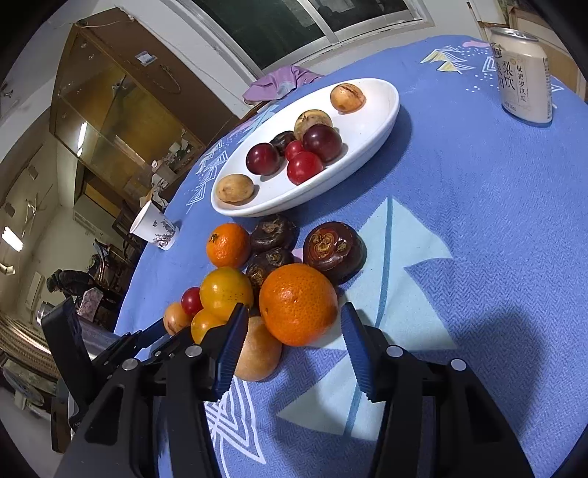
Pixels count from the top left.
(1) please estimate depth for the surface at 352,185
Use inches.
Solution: 7.3 inches.
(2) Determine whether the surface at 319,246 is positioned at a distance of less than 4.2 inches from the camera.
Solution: Nope.
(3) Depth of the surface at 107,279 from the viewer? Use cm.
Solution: 248.1 centimetres.
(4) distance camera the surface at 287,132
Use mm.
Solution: 258 millimetres.
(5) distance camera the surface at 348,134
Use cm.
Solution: 22.2 centimetres.
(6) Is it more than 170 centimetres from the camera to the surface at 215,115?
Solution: Nope.
